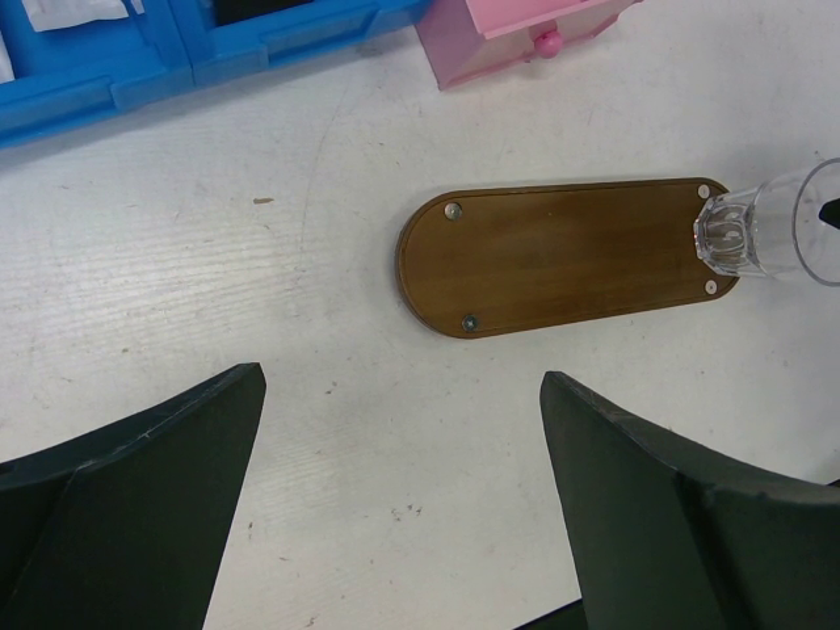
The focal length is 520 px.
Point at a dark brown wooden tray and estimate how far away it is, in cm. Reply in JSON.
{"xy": [500, 261], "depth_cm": 35.6}
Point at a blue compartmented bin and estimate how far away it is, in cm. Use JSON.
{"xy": [95, 71], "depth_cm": 25.3}
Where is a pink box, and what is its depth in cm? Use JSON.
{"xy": [474, 38], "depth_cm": 30.9}
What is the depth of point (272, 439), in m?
0.334
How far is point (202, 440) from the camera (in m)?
0.111
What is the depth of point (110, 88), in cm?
25.7
